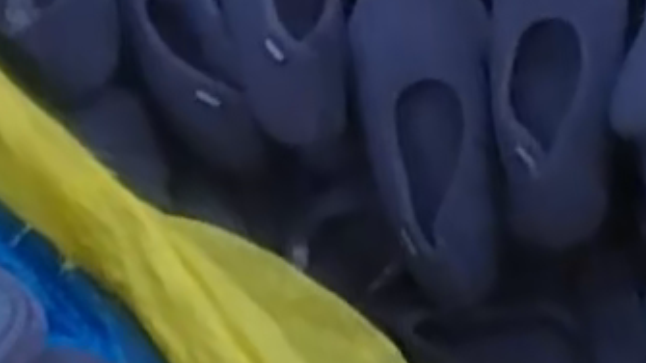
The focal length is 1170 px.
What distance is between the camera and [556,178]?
926mm

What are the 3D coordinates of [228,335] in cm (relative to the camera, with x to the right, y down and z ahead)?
(-6.1, 9.9, 75.4)

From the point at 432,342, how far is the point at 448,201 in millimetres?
117

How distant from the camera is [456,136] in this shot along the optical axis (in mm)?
934

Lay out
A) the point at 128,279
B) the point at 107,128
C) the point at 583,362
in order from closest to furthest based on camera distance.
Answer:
the point at 128,279 < the point at 583,362 < the point at 107,128

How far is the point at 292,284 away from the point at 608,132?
0.276 m

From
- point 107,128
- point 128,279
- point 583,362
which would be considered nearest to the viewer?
point 128,279

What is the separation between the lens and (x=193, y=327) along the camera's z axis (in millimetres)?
747

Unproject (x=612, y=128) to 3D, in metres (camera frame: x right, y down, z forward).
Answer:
(0.226, -0.042, 0.911)

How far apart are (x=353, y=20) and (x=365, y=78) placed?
52 millimetres

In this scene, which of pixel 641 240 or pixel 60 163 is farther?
pixel 641 240

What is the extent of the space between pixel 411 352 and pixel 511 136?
18.5 centimetres

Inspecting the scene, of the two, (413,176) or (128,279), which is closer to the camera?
(128,279)

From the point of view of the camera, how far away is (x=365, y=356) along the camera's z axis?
2.856 ft

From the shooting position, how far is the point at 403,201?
0.902 metres

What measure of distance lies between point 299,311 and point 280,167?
0.408 ft

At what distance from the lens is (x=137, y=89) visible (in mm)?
1000

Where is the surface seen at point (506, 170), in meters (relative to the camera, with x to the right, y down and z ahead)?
(0.146, -0.008, 0.927)

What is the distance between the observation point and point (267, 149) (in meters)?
0.932

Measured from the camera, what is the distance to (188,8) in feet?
3.132

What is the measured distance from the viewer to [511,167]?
0.919 metres

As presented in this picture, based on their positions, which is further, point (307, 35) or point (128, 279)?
point (307, 35)

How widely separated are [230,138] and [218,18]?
95 millimetres
